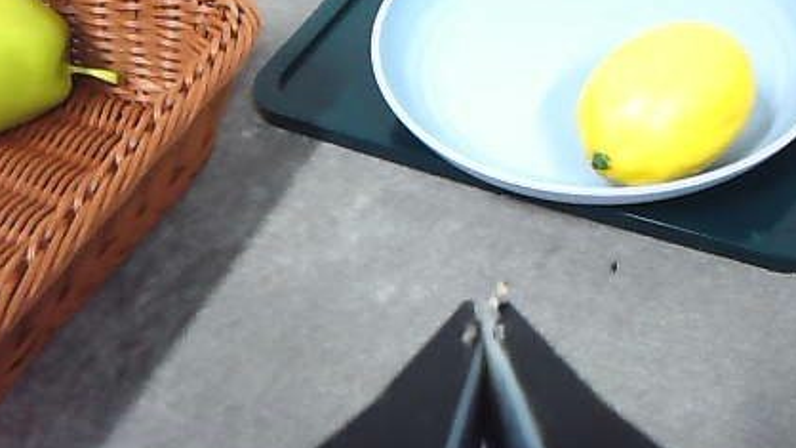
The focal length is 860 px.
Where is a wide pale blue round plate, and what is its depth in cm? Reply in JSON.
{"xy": [494, 31], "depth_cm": 40.4}
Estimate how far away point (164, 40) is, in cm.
37.7
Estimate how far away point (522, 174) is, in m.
0.342
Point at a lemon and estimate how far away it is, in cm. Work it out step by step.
Pixel: (667, 101)
Opposite edges: (580, 124), (755, 80)
Apparent span = √((755 − 580)² + (124 − 80)²) = 180 px
Physical span ≈ 6.7 cm
Distance = focal length × physical span ÷ apparent span = 860 × 6.7 ÷ 180 = 32.0 cm
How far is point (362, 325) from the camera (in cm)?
31.3
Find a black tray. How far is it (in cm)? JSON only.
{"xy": [785, 216], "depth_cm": 32.1}
